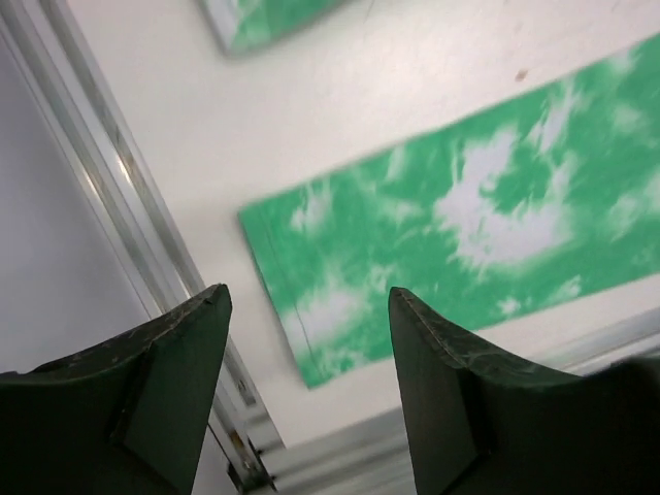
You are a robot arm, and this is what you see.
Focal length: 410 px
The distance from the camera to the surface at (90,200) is 28.3 cm.
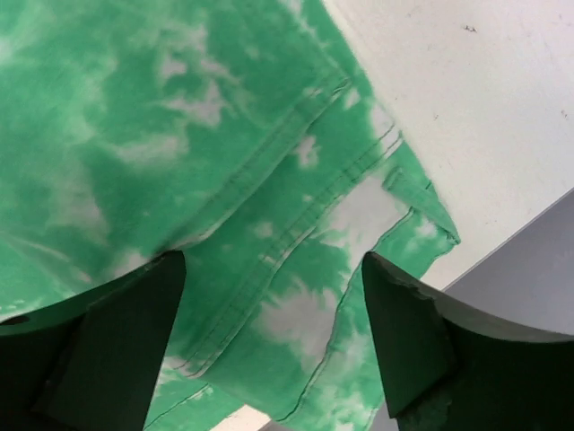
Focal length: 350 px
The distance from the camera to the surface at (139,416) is 10.7 cm.
